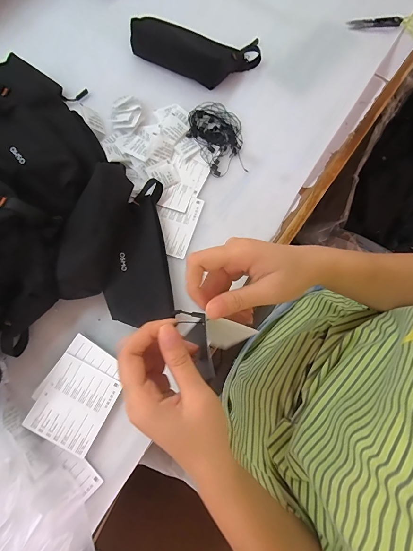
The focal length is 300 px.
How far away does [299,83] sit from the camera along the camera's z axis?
0.518 m

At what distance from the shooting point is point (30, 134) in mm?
376

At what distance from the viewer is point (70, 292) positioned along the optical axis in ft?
1.272

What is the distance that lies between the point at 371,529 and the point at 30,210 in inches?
15.99

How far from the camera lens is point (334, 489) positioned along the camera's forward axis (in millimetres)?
231

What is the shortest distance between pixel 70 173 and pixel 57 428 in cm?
32.8

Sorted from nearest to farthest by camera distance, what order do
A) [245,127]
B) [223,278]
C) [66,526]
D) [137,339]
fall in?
1. [137,339]
2. [223,278]
3. [66,526]
4. [245,127]

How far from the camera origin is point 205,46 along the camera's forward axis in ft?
1.668

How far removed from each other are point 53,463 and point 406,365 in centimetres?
40.9

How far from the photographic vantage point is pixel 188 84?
512mm

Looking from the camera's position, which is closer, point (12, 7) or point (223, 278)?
point (223, 278)

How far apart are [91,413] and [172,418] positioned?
0.764 ft

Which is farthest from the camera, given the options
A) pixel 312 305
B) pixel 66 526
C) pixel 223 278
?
pixel 312 305

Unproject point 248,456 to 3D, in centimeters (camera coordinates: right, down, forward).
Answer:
(5.0, 21.8, 36.1)

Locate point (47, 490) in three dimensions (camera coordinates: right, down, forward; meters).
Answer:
(-0.183, 0.248, 0.347)

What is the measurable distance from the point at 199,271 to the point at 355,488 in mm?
195

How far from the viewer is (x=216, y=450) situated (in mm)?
215

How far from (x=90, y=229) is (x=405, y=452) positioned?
38.0cm

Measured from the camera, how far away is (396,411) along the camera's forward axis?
0.752 feet

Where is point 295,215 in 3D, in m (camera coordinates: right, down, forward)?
(0.139, -0.095, 0.472)

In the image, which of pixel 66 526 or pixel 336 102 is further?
pixel 336 102

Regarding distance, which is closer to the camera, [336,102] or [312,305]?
[312,305]

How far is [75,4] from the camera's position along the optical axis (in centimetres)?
54.5
